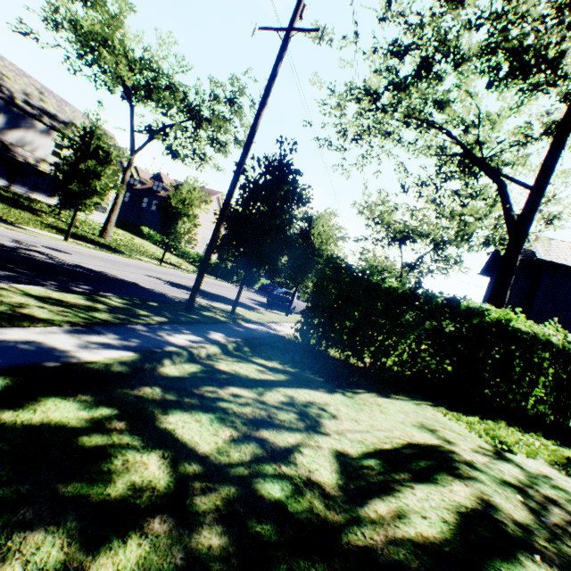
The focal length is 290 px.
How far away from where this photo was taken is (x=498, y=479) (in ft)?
10.8

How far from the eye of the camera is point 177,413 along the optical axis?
3.21 meters

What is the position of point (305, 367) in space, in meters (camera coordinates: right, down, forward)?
(0.51, 2.09, 7.30)

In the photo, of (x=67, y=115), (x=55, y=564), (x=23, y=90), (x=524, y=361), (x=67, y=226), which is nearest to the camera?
(x=55, y=564)

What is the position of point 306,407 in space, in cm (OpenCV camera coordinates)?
(33, 194, 454)

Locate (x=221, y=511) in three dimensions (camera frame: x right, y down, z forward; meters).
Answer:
(-0.46, 1.62, 2.04)

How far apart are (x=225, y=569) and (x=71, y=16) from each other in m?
32.3

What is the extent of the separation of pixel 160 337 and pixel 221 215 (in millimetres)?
4503

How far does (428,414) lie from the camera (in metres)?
5.36

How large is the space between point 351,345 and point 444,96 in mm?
9565

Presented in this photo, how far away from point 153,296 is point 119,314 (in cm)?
382

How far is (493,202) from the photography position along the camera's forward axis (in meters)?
10.3

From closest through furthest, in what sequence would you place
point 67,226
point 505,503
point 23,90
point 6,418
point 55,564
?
point 55,564
point 6,418
point 505,503
point 67,226
point 23,90

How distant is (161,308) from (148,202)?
43007mm

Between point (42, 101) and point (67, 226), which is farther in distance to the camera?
point (42, 101)

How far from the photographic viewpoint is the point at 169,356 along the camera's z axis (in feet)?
15.1

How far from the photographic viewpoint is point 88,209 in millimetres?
15359

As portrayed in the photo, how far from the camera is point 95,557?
1.52 m

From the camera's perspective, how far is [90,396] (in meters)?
2.99

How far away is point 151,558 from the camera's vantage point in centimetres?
159

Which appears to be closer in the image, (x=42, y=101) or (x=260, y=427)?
(x=260, y=427)

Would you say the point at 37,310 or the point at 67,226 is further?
the point at 67,226

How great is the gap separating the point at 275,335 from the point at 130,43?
894 inches
